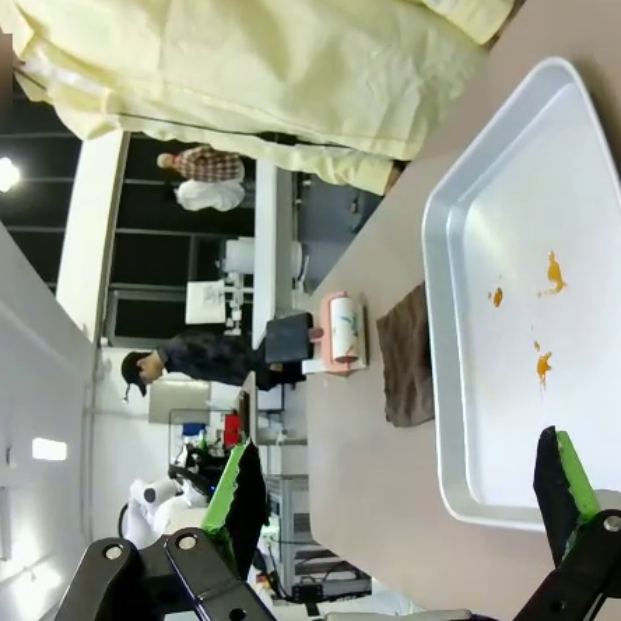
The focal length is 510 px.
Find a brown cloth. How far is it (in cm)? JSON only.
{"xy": [403, 327], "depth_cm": 66.4}
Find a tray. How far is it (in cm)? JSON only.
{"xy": [526, 207], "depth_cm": 41.5}
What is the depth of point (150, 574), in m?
0.083
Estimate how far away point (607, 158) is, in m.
0.286
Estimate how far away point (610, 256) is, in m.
0.310
